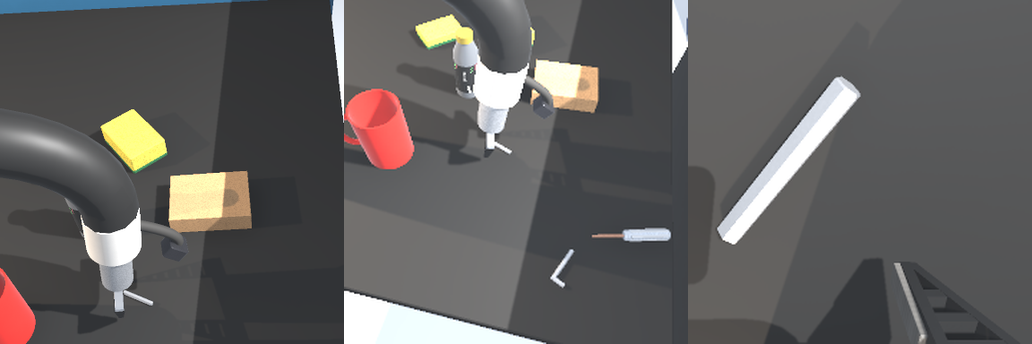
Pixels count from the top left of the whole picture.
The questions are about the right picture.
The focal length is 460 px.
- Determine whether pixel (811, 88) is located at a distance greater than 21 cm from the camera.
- No.
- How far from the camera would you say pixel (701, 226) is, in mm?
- 118 mm.
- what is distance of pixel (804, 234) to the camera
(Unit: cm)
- 12.6 cm.
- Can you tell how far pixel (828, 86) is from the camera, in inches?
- 4.1 in.
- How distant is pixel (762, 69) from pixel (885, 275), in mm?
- 74 mm.
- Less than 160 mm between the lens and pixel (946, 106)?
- Yes.
